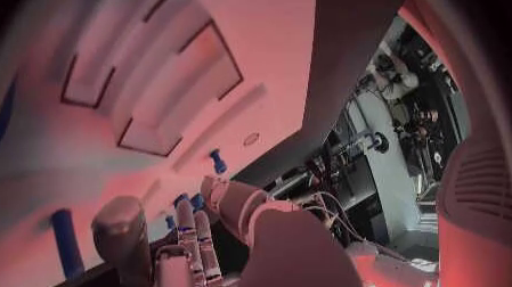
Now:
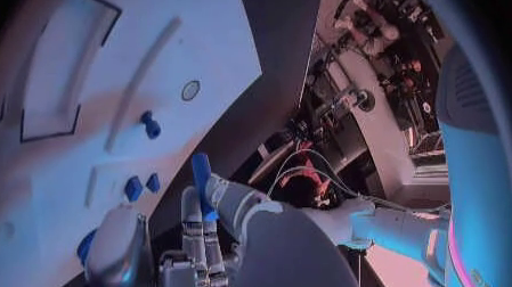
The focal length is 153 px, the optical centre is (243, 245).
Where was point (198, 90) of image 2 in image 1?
[256, 139]
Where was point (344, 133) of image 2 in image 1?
[356, 174]
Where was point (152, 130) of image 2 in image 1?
[220, 168]
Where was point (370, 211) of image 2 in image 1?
[373, 256]
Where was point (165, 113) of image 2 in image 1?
[229, 153]
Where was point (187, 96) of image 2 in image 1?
[247, 142]
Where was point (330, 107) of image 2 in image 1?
[345, 147]
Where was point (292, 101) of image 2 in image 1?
[317, 144]
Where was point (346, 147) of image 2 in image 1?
[356, 187]
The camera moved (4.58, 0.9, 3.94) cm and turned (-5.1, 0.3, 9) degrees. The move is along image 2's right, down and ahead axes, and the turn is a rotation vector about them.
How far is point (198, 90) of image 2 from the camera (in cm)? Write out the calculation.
Same point in image 1: (256, 139)
Lens distortion: too large to triangulate
Depth ≈ 13.1 cm
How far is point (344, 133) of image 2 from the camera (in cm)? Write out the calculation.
Same point in image 1: (356, 174)
Lens distortion: too large to triangulate
Depth ≈ 101.1 cm
